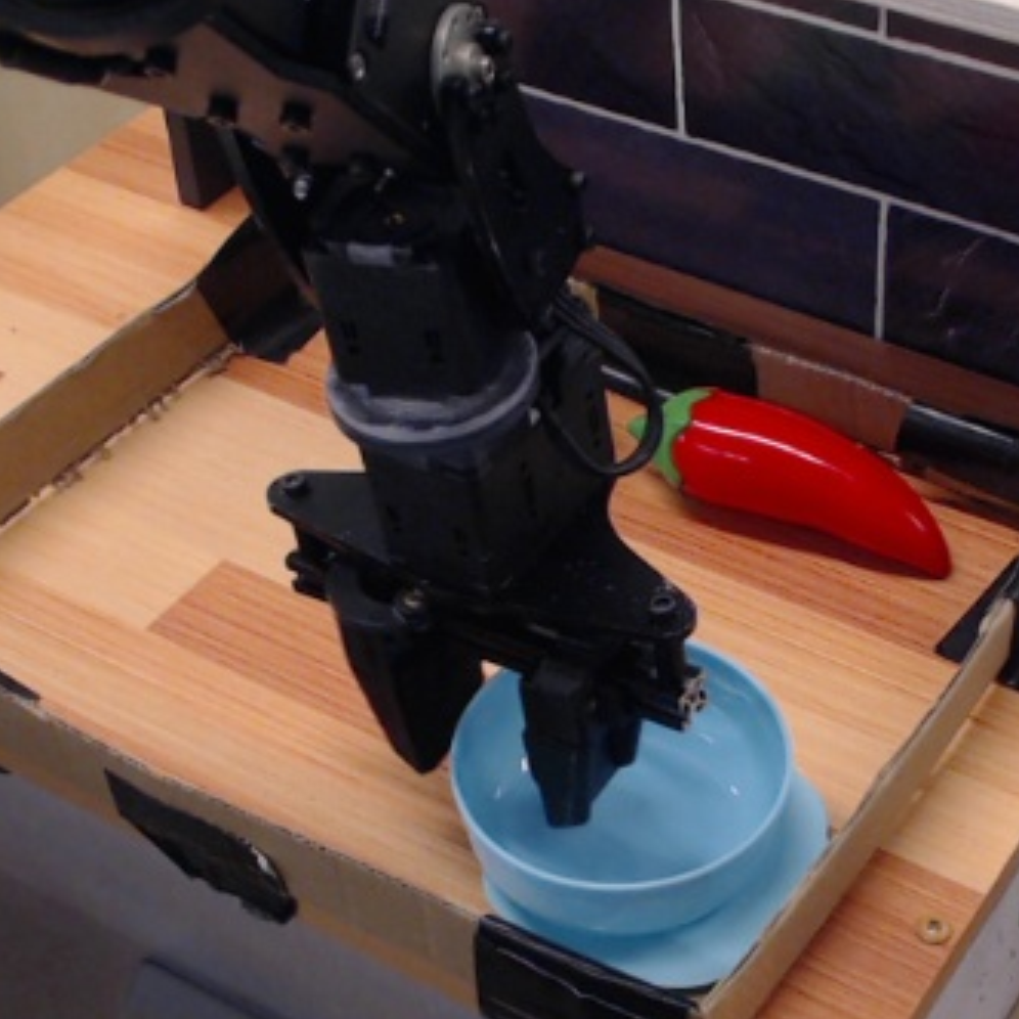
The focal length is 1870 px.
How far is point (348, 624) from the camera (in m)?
0.395
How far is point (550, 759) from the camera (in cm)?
39.3
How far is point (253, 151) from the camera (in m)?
0.310
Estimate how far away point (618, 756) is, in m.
0.419
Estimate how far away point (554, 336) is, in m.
0.354
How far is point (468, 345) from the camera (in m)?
0.326
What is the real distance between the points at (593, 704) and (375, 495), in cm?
6.0
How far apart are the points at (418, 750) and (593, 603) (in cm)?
7.7
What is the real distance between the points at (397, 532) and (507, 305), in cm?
6.1
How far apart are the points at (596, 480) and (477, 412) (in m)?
0.054
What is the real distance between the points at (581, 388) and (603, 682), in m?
0.059
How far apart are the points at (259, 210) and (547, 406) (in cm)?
6.8
